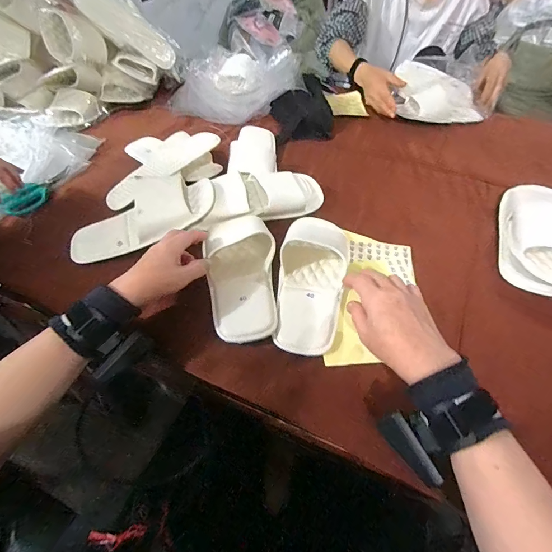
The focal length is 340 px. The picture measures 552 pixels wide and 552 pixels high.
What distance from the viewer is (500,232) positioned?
580 millimetres

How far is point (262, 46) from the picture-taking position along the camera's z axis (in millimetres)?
2307

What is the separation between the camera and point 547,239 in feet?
1.643

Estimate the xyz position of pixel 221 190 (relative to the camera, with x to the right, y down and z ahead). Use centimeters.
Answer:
(-8.9, -13.9, 54.8)

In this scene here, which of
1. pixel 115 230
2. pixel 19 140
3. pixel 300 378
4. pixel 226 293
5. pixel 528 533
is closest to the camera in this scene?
pixel 528 533

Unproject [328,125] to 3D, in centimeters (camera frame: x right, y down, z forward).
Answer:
(12.9, -36.7, 82.2)

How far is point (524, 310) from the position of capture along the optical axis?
19.10 inches

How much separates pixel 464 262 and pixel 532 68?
7.998 ft

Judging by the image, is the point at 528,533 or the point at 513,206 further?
the point at 513,206

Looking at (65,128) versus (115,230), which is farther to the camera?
(65,128)

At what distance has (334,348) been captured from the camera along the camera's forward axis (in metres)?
0.427

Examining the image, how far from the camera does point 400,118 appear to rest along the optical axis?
87.5 centimetres

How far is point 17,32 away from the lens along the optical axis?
767mm

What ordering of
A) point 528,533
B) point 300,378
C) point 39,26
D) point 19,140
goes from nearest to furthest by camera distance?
point 528,533, point 300,378, point 19,140, point 39,26

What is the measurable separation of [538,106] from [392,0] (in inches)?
67.51

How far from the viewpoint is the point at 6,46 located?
0.768 metres

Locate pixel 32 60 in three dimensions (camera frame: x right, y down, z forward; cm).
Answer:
(-57.2, -50.6, 79.0)

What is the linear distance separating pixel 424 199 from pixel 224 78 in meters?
0.616

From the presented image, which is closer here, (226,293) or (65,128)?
(226,293)

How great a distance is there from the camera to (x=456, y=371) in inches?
12.11

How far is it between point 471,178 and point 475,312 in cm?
36.1

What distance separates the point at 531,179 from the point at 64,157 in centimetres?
99.4

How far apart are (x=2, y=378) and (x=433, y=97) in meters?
1.004
